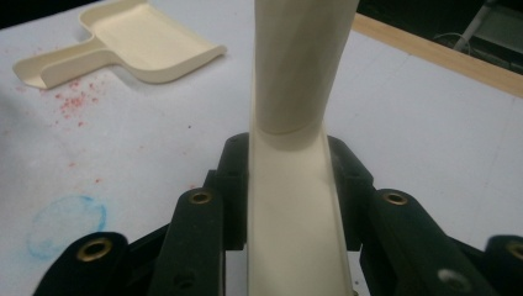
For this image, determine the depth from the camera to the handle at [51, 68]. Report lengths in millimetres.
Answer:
The handle at [51, 68] sits about 253 millimetres away.
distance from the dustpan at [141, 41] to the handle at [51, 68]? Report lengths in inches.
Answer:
Somewhere around 4.1 inches.
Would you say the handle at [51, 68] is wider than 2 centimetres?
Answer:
yes
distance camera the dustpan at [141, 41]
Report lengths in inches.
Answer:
I'd estimate 12.8 inches.
